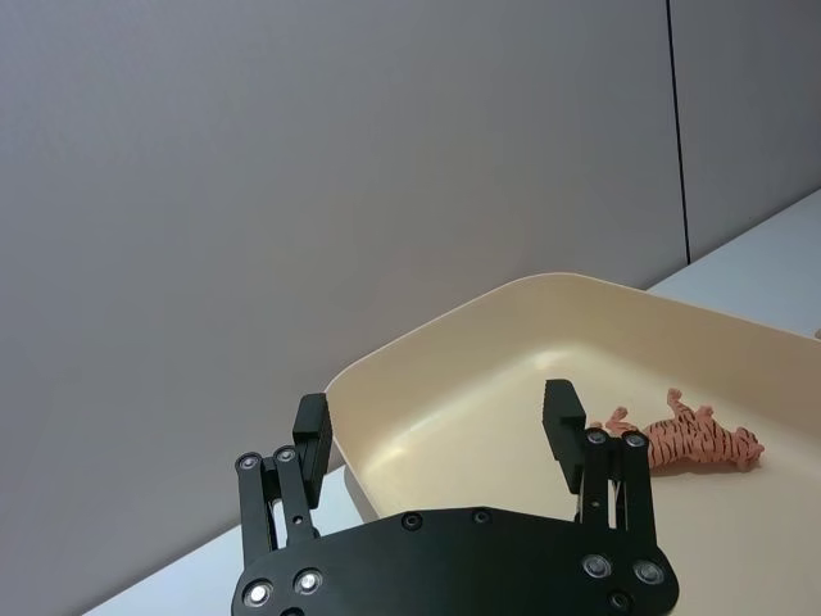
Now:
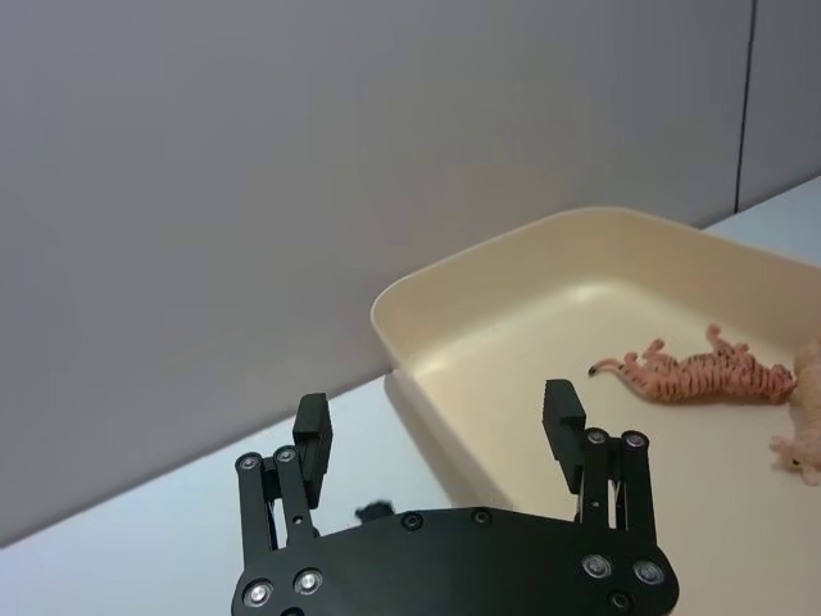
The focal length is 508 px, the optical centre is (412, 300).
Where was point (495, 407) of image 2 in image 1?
[457, 493]
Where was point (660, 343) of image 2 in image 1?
[622, 411]
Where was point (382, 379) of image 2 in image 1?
[342, 469]
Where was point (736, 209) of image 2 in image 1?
[691, 260]
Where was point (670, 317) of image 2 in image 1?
[632, 379]
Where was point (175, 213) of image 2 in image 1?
[104, 317]
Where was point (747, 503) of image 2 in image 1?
[724, 590]
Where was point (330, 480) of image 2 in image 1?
hidden
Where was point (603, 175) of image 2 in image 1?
[551, 239]
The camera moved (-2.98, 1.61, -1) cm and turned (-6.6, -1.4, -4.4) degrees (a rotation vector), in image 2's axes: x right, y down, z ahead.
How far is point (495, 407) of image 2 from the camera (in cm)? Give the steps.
In image 1: (457, 493)
Lens distortion: small
Without the rotation = (457, 493) rotated by (6.6, 1.4, 4.4) degrees = (455, 432)
Shift in x = 455 - 495 = -40 px
Pixels from centre = 455 - 412 = 43 px
Depth = (focal length · move right - pixels from centre · move ahead) / shift = (508 · (-2.98) - 43 · (-1)) / (-40) = (-1513.84 - (-43)) / (-40) = -1470.84 / (-40) = 36.8 cm
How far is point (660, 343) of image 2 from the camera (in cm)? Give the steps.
In image 1: (622, 411)
Lens distortion: small
Without the rotation = (622, 411) rotated by (6.6, 1.4, 4.4) degrees = (625, 368)
Shift in x = 625 - 660 = -35 px
Pixels from centre = 625 - 412 = 213 px
Depth = (focal length · move right - pixels from centre · move ahead) / shift = (508 · (-2.98) - 213 · (-1)) / (-35) = (-1513.84 - (-213)) / (-35) = -1300.84 / (-35) = 37.2 cm
